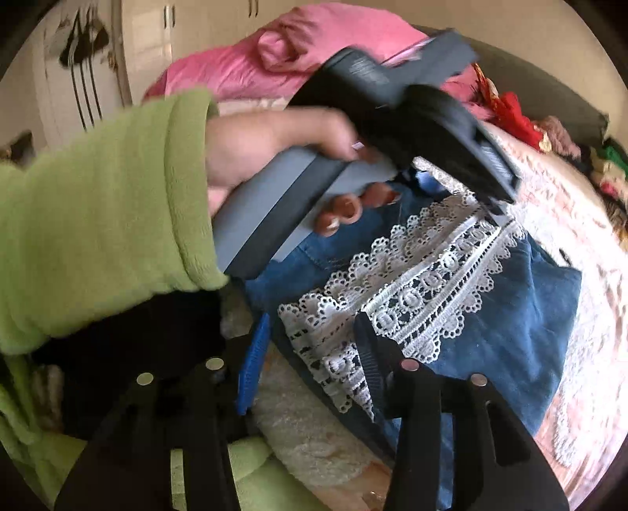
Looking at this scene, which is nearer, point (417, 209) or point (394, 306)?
point (394, 306)

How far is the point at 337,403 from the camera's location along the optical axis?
0.346 feet

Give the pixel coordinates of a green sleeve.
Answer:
(102,208)

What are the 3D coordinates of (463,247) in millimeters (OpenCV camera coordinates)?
(114, -8, 154)

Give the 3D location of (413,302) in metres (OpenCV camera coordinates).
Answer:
(0.062, 0.027, 0.136)

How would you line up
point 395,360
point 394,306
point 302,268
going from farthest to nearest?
point 302,268 → point 394,306 → point 395,360

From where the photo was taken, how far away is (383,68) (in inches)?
2.86

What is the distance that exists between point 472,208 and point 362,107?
0.154 m

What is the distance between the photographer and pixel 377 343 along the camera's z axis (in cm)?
9.4

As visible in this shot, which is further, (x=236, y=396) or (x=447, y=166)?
(x=447, y=166)

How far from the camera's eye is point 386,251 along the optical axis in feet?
0.531

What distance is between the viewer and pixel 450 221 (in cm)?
17.0

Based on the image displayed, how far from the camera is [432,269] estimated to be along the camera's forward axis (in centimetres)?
14.8

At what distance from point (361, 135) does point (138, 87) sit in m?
2.224

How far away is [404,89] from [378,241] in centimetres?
10.7

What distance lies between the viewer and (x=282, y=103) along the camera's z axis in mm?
468

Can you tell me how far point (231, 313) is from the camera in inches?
7.08

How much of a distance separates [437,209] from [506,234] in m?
0.068
